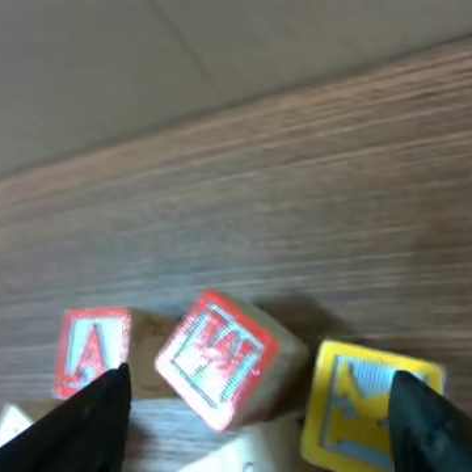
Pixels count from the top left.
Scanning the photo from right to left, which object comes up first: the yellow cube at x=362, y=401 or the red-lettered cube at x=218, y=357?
the yellow cube
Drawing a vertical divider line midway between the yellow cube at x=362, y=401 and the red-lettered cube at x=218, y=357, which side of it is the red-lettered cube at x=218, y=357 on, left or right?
left
